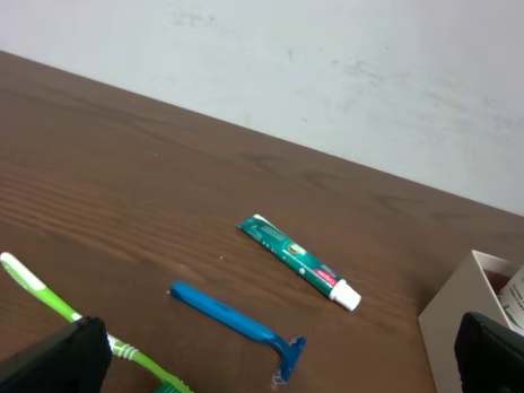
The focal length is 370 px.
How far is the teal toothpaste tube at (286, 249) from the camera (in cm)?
37.0
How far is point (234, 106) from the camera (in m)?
0.59
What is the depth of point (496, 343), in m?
0.08
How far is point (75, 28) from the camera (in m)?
0.55
